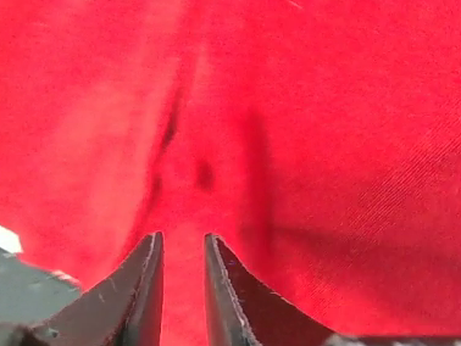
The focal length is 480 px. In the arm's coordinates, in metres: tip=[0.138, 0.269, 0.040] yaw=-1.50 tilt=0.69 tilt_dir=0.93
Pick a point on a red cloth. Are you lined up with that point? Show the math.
Red cloth: pixel (316, 77)
Spot straight below the gripper: (223, 212)
Gap right in the picture ≈ 0.027 m
Gap up in the picture ≈ 0.050 m
Picture right, in the arm's axes = (cos(yaw), sin(yaw)) = (cos(-1.50), sin(-1.50)) = (0.071, -0.997)
Picture up, in the arm's axes = (-sin(yaw), cos(yaw)) = (0.997, 0.071)
Move = gap right · picture right + gap up · picture up = 0.027 · (0.071, -0.997) + 0.050 · (0.997, 0.071) = (0.052, -0.023) m
Goal = tip + move = (0.138, 0.269) + (0.052, -0.023) = (0.190, 0.246) m
Length of the move = √(0.052² + (-0.023)²) = 0.057 m
Lined up (within 0.02 m)? 0.057 ≥ 0.02, so no
